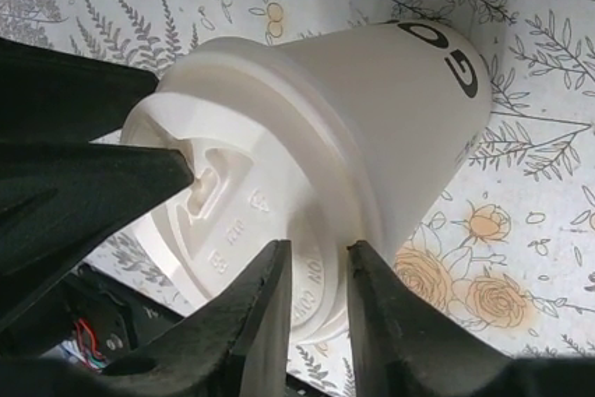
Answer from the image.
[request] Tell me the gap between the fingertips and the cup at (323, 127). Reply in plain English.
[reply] About 3.0 centimeters straight-line.
